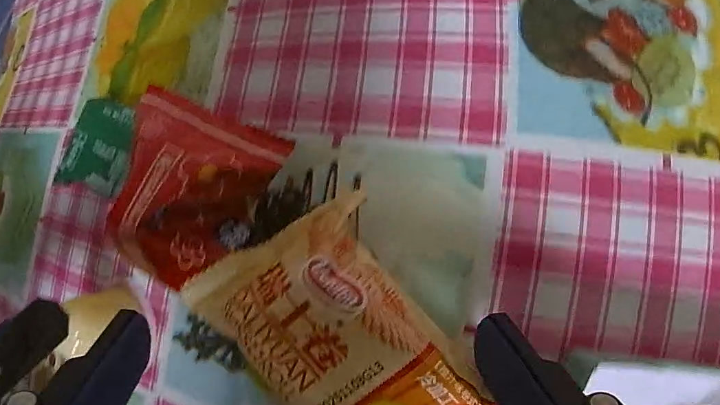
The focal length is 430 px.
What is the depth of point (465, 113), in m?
0.14
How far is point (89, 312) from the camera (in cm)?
16.4
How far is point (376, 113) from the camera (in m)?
0.15
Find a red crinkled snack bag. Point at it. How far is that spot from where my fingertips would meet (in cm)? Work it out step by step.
Where the fingertips would meet: at (311, 310), depth: about 12.9 cm
Red crinkled snack bag: at (199, 170), depth: about 12.3 cm
Forward = object depth - fingertip depth = 12.3 - 12.9 = -0.6 cm
Right of the fingertips: about -3.3 cm
Down from the fingertips: about -4.3 cm
Distance = sqrt(forward^2 + right^2 + down^2) = sqrt((-0.6)^2 + (-3.3)^2 + (-4.3)^2) = 5.5 cm
